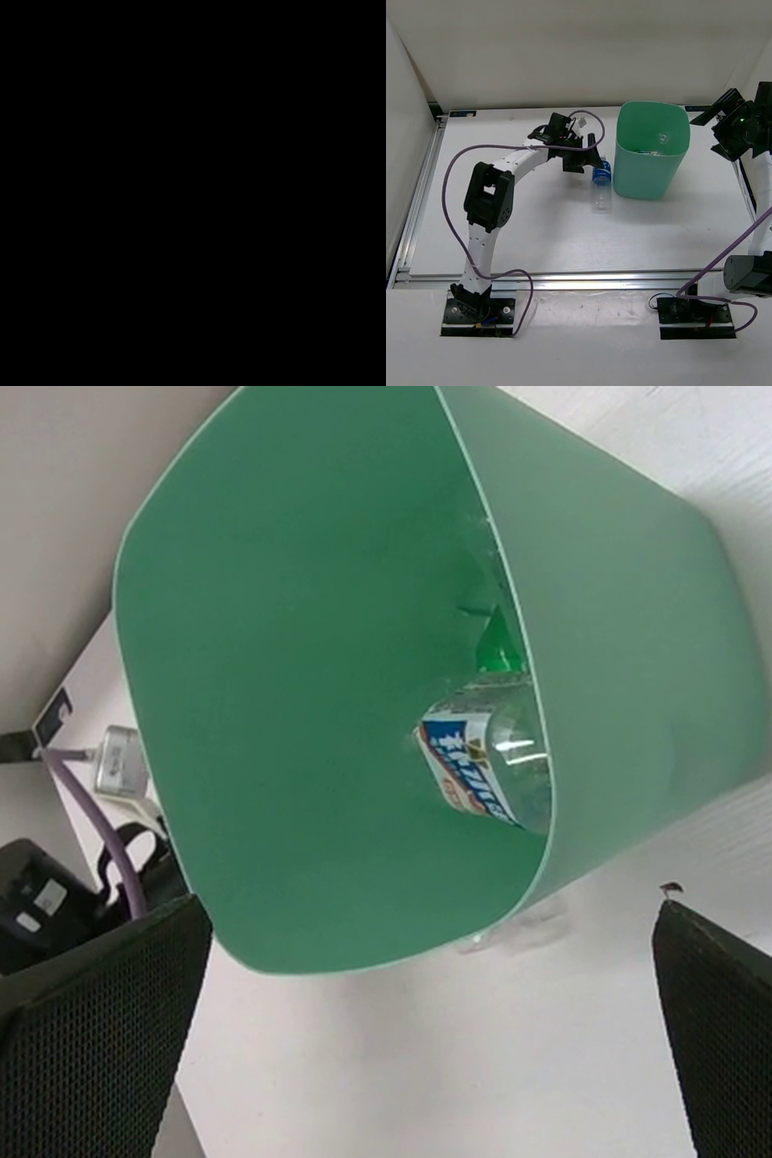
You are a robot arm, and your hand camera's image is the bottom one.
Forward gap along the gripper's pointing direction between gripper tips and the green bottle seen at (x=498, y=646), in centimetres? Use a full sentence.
Projected onto the approach axis, the distance from the fingertips to the green bottle seen at (x=498, y=646) comes to 31.3 cm.
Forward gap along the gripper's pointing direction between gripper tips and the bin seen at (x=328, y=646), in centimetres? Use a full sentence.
Projected onto the approach axis, the distance from the fingertips to the bin seen at (x=328, y=646) comes to 25.0 cm.
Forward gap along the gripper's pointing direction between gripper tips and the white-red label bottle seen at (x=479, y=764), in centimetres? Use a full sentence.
Projected onto the approach axis, the distance from the fingertips to the white-red label bottle seen at (x=479, y=764) comes to 15.6 cm.
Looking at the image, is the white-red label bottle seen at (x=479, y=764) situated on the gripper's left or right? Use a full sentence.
Horizontally, the white-red label bottle seen at (x=479, y=764) is offset from the gripper to the right.
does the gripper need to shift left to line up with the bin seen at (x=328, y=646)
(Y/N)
Y.
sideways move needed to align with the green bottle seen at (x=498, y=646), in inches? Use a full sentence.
Laterally, the green bottle seen at (x=498, y=646) lies away from the gripper tips by 1.1 in to the right.
